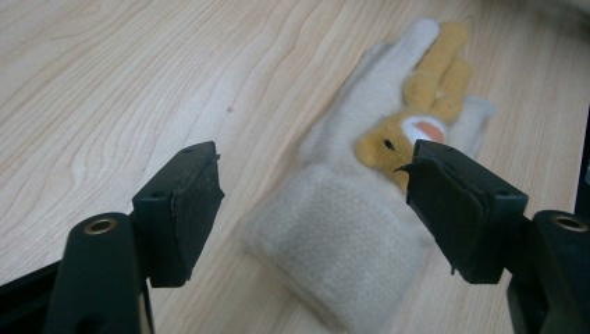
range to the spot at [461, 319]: 6.6 inches
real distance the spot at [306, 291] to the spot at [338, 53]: 6.7 inches
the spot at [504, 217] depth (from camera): 2.8 inches
